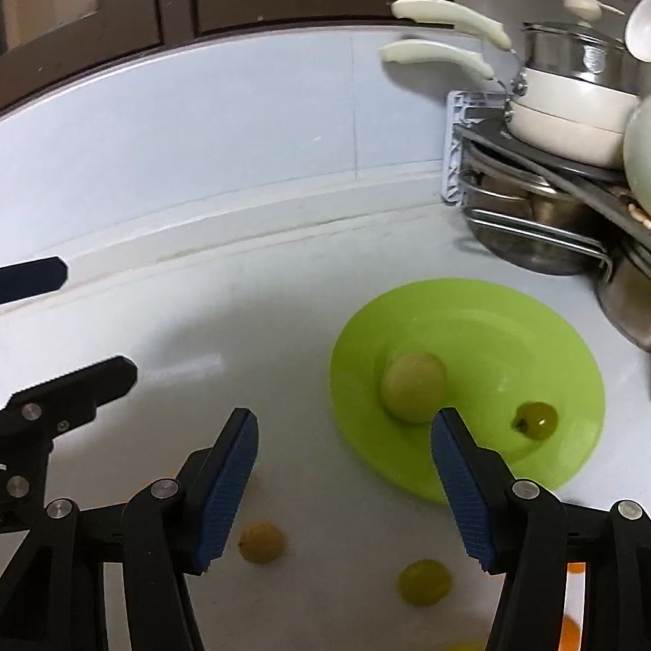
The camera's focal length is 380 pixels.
How wide is the pale pear-like fruit near (x=413, y=385), so I know how far to open the claw, in m?
Answer: 0.045
Which one is closer to the lens, the green plate near (x=555, y=333) or the small green fruit near (x=537, y=420), in this image?
Answer: small green fruit
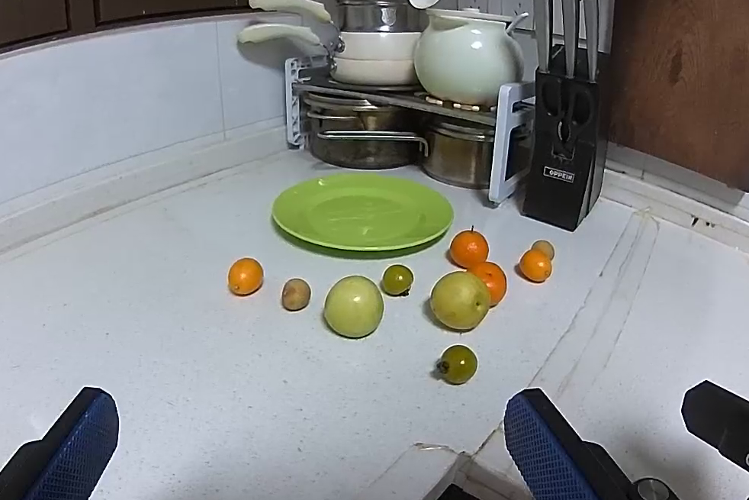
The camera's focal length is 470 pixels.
Which one is closer to the lens, the pot rack near (x=469, y=110) or the yellow-green apple near (x=460, y=300), in this image?
Answer: yellow-green apple
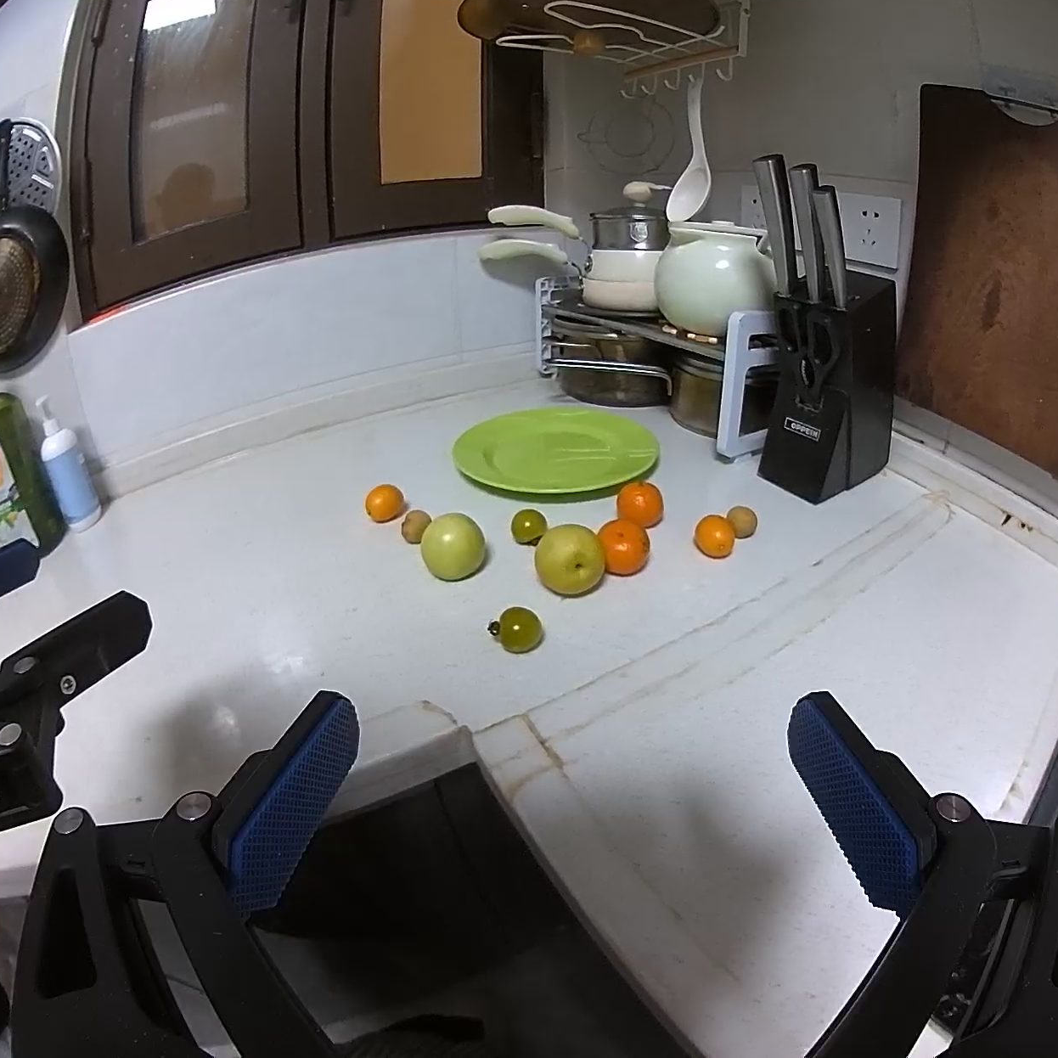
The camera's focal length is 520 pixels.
Which one is closer to the lens, the pale green apple near (x=453, y=545) or the knife block near (x=826, y=396), in this image?
Answer: pale green apple
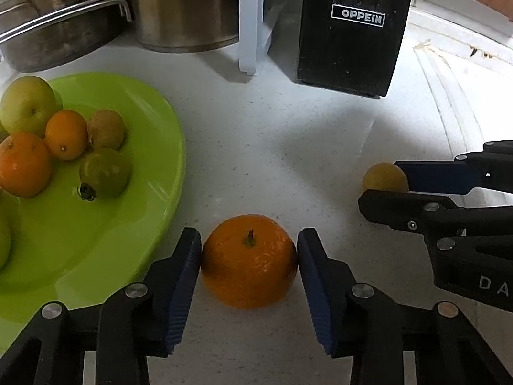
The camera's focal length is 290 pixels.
Which one is closer to the lens, the orange near (x=249, y=261) or the yellow fruit near (x=384, y=177), in this image?
Answer: orange
